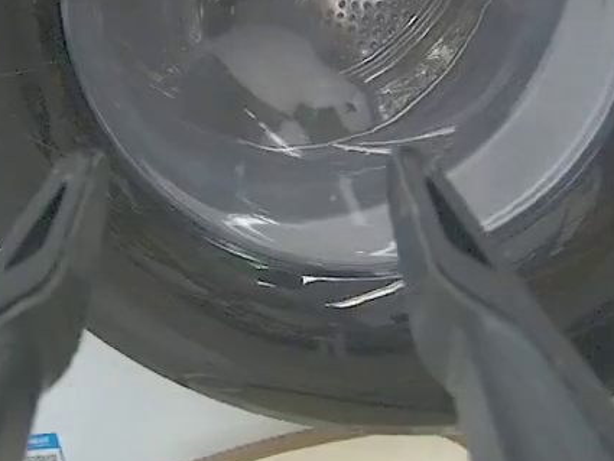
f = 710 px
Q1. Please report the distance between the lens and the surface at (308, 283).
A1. 47.2 cm

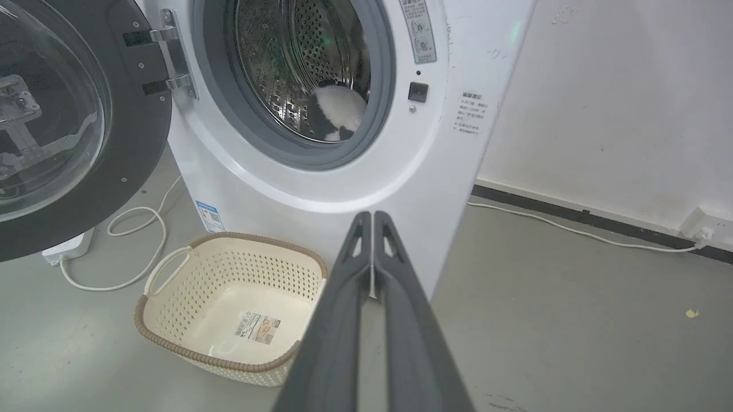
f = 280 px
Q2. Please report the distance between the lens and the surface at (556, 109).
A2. 72.9 cm

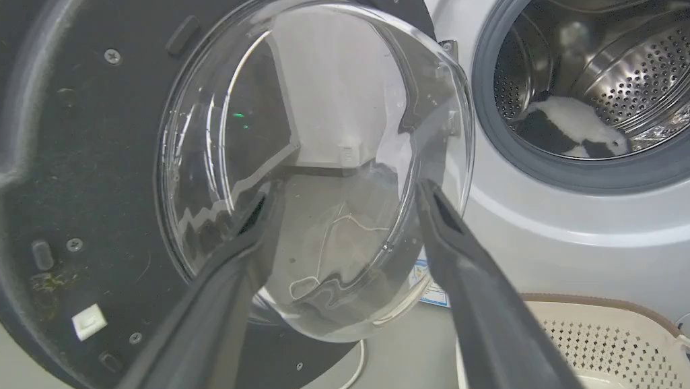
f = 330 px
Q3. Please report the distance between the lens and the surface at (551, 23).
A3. 66.2 cm

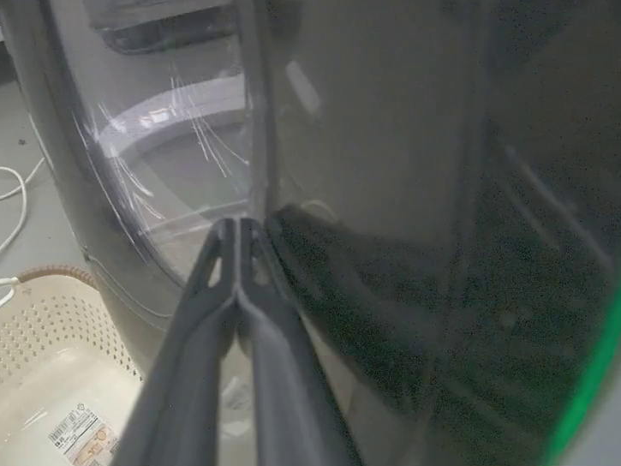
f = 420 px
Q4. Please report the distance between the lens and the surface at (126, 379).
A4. 54.3 cm

